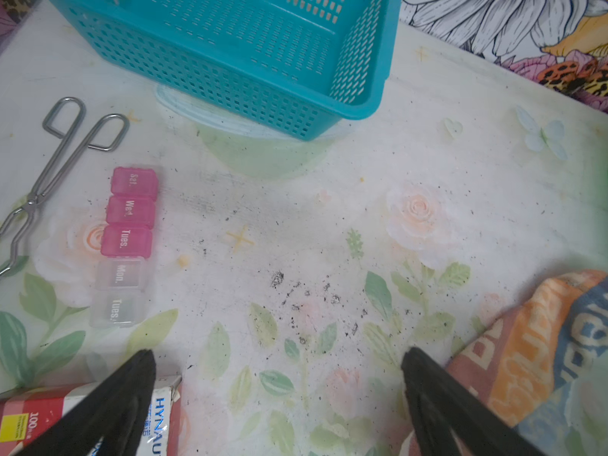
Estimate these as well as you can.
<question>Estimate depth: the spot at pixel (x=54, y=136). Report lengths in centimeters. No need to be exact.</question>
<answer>That's 25 cm.</answer>
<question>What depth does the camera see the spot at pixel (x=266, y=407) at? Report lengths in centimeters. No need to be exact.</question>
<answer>Depth: 25 cm.</answer>
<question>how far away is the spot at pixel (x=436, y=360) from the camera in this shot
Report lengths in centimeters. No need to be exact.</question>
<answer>Depth: 32 cm.</answer>
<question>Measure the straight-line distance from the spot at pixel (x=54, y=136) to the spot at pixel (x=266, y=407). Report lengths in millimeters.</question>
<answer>Roughly 341 mm in a straight line.</answer>
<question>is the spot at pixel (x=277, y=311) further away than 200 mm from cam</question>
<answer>Yes</answer>
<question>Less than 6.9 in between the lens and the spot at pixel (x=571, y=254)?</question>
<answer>No</answer>
